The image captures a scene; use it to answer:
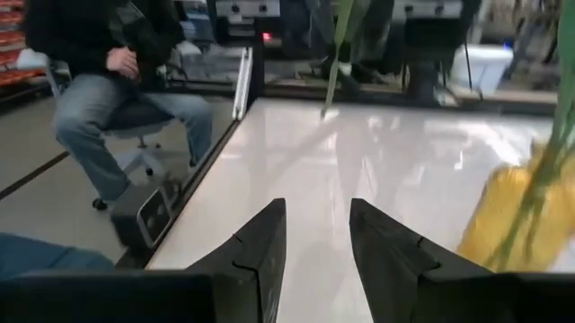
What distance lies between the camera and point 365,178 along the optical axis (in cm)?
39.2

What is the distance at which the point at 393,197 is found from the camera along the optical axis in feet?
1.174

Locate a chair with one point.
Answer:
(142, 125)

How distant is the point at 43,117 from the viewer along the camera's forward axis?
2.267 meters

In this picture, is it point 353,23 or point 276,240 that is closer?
point 276,240

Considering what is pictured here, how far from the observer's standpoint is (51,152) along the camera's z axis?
182.8cm

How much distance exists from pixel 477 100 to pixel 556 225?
1.600 ft

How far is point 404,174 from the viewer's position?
40.4 centimetres

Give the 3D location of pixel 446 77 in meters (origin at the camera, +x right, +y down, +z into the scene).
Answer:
(0.325, -0.180, 0.601)

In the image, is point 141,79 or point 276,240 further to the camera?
point 141,79

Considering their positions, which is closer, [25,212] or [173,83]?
[173,83]

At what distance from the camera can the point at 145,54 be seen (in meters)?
0.613

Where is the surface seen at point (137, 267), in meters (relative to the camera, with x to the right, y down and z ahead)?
(-0.135, 0.092, 0.253)

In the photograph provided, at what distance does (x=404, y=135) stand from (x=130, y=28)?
583 millimetres

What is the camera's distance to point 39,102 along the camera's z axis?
8.341 ft

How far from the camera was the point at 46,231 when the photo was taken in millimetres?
1251

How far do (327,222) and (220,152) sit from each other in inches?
8.17

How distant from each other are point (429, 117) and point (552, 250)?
406mm
